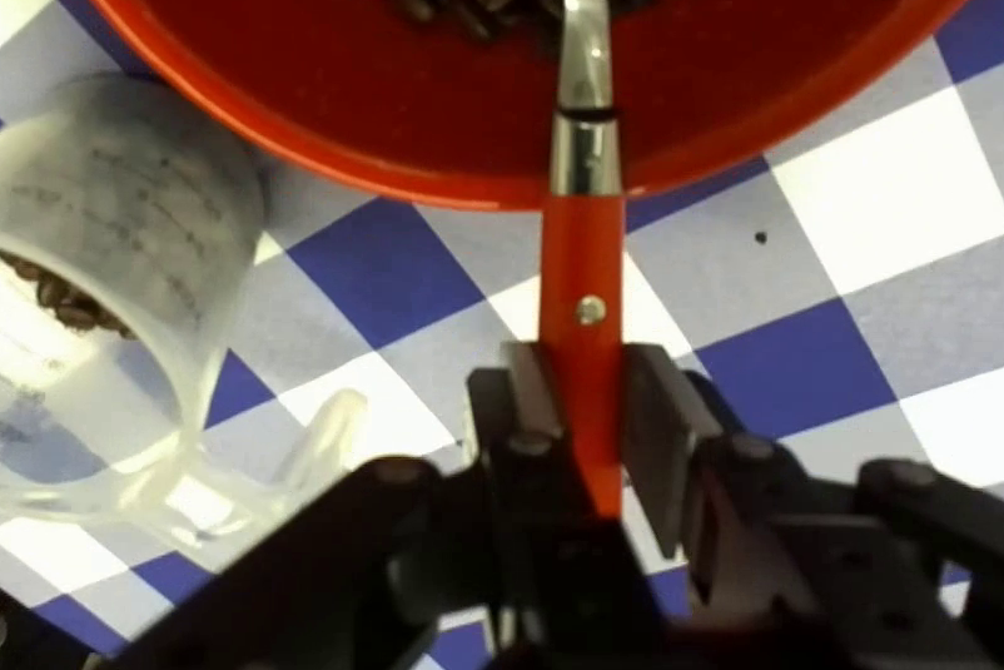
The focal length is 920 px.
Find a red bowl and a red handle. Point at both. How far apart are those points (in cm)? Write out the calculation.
Red bowl: pixel (397, 109), depth ≈ 18.4 cm
Red handle: pixel (581, 231), depth ≈ 15.8 cm
Difference across the image ≈ 4.2 cm
Depth difference = 18.4 - 15.8 = 2.6 cm
Total distance = sqrt(difference across the image^2 + depth difference^2) = sqrt(4.2^2 + 2.6^2) = 4.9 cm
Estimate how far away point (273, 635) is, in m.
0.093
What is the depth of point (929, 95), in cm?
20.2
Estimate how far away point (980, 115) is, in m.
0.203
